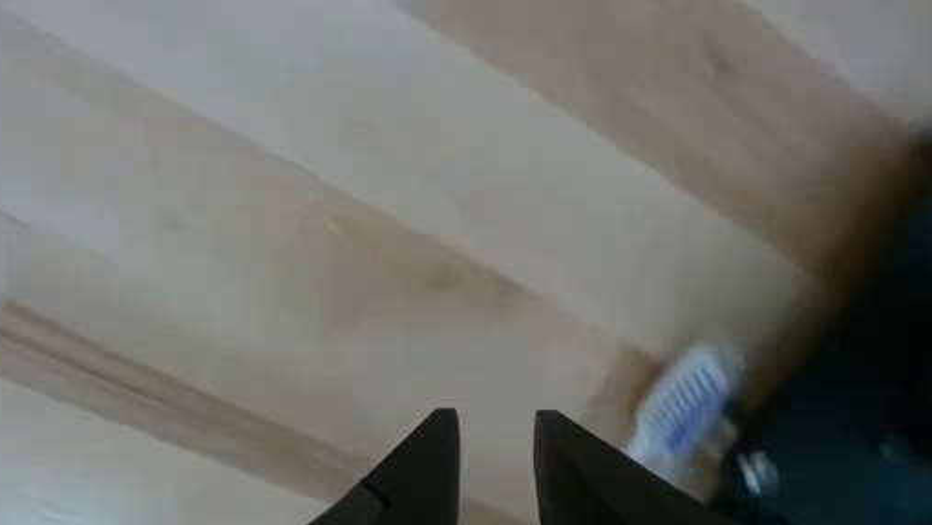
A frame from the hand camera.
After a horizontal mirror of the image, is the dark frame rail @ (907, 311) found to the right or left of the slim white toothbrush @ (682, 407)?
Left.
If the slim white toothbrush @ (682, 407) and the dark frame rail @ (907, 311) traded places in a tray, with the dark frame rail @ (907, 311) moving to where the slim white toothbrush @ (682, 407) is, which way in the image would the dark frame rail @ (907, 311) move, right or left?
Left.
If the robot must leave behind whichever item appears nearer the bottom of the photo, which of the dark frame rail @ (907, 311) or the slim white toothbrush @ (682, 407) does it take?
The dark frame rail.
